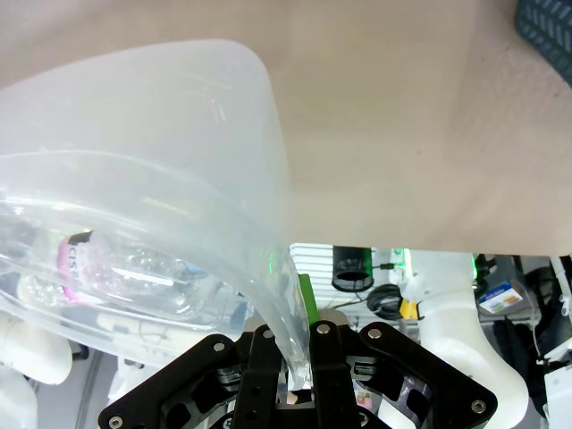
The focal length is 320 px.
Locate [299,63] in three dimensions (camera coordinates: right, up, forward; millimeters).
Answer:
(11, 131, 247)

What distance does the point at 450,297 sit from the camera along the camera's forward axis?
487 millimetres

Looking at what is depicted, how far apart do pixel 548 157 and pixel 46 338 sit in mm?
831

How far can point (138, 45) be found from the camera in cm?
23.1

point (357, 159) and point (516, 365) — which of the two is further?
point (516, 365)

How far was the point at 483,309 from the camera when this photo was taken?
145.1 cm

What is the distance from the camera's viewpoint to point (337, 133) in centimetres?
29.8

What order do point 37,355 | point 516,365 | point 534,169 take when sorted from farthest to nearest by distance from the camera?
1. point 516,365
2. point 37,355
3. point 534,169

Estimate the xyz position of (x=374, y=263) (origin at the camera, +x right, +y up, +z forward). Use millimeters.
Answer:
(179, -84, 636)

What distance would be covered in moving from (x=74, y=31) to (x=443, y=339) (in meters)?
0.620

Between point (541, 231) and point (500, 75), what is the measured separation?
0.268m

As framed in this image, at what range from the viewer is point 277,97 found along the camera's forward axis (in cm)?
26.5

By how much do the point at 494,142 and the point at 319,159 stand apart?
18.6 cm

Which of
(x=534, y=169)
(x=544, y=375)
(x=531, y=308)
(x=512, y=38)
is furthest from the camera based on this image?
(x=531, y=308)

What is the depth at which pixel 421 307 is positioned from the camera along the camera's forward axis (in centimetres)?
51.3

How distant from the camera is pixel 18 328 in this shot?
1.491 ft

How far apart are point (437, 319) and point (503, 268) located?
1222mm

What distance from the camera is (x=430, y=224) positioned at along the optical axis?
0.381m

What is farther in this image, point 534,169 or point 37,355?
point 37,355

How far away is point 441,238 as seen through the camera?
15.71 inches

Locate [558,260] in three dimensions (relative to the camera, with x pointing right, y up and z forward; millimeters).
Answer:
(1435, -206, 1269)

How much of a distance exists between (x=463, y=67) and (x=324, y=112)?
0.133 metres

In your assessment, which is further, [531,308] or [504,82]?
[531,308]
